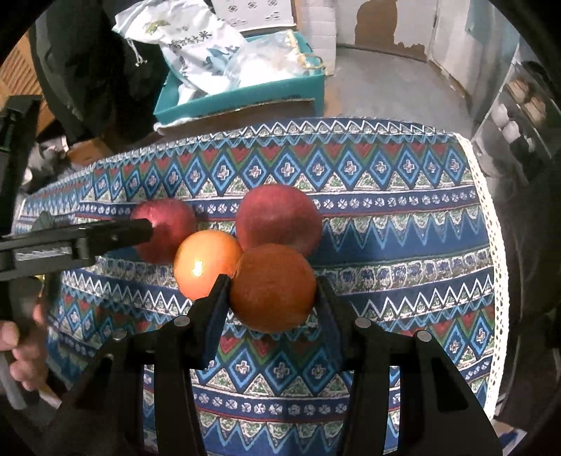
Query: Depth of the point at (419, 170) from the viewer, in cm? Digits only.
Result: 20.2
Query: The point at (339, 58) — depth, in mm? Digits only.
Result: 944
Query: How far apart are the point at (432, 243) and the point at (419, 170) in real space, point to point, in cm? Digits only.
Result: 8.6
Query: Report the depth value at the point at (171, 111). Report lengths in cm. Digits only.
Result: 35.0
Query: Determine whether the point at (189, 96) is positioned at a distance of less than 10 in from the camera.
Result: No
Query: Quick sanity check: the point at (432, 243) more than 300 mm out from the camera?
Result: No
